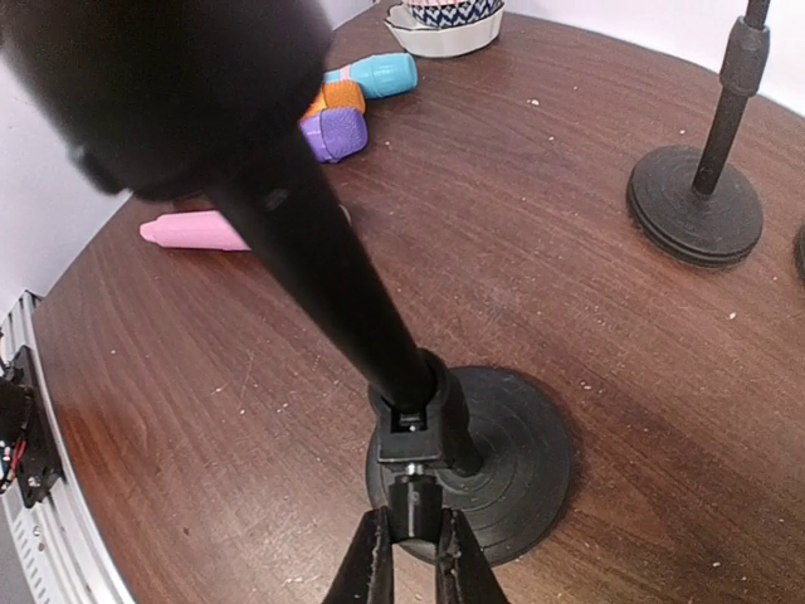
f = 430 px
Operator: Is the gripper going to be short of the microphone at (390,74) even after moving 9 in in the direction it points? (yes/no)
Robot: Yes
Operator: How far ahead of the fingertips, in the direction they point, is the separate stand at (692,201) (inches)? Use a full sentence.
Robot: For the fingertips to be even with the separate stand at (692,201), the arm must advance 7.5 in.
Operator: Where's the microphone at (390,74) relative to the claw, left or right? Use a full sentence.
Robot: To line up with the microphone at (390,74), the gripper must shift left.
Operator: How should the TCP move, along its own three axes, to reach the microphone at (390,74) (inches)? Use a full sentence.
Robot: It's 0.8 in to the left, 5.3 in up and 14.4 in forward.
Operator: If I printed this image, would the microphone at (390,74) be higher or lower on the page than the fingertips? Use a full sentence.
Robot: The microphone at (390,74) is higher in the image.
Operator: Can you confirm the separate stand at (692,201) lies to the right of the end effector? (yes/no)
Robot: Yes
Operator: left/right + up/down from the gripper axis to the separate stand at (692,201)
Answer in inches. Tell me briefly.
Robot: Go 7.6 in to the right and 2.0 in up.
